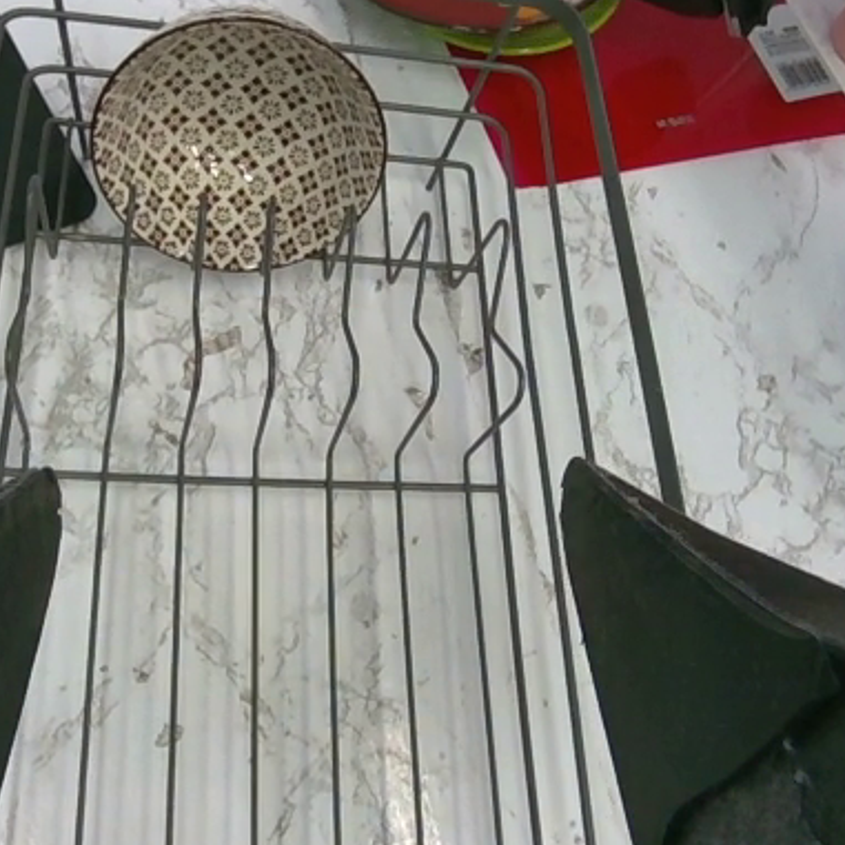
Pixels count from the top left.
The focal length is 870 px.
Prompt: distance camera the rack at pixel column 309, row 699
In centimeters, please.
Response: ~34.7cm

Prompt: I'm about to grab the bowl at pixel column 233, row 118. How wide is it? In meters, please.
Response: ~0.111m

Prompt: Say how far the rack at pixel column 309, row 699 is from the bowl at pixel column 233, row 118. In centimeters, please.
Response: ~23.2cm

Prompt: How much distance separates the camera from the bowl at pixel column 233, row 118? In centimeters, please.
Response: ~34.1cm

